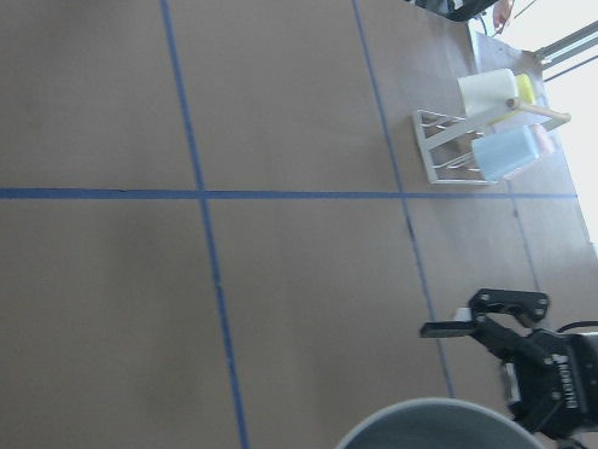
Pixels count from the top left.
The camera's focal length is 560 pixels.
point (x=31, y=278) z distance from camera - 46.8 cm
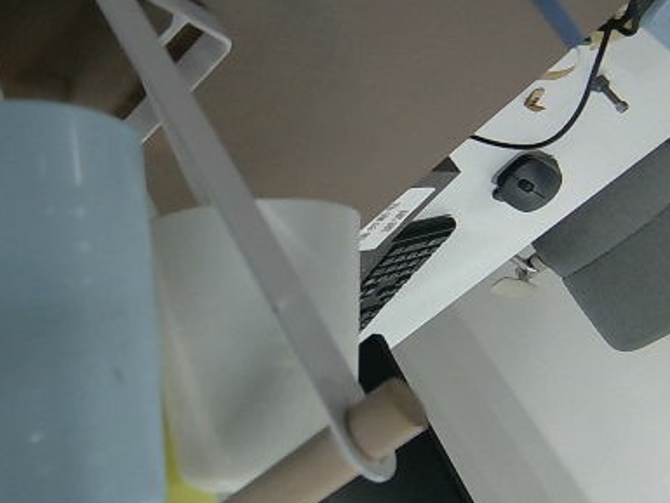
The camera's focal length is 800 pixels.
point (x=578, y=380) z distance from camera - 237.1 cm
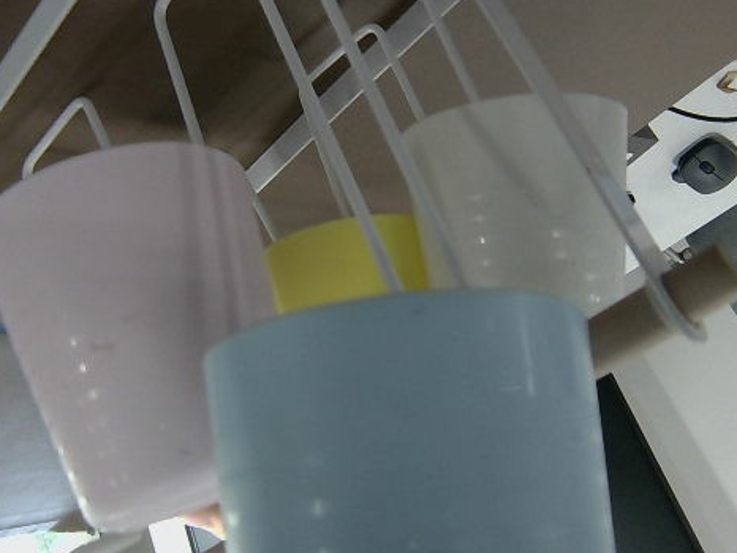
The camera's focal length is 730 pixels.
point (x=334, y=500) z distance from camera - 10.1 cm
